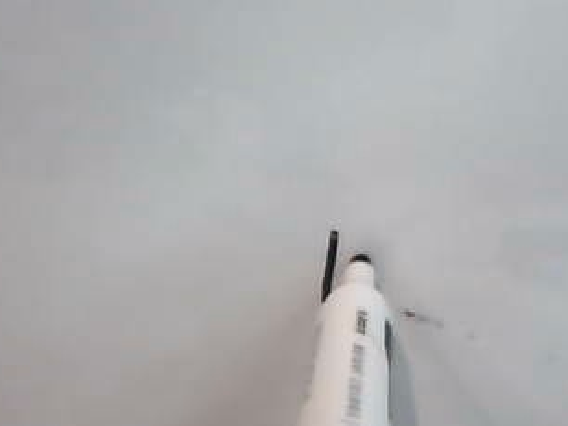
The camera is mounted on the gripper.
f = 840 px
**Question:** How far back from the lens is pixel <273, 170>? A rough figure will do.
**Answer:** Approx. 198 mm

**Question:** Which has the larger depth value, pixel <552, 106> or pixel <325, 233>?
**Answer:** Pixel <325, 233>

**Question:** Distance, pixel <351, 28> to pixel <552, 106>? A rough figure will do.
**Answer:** Approx. 47 mm

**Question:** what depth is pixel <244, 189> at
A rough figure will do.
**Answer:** Approx. 207 mm

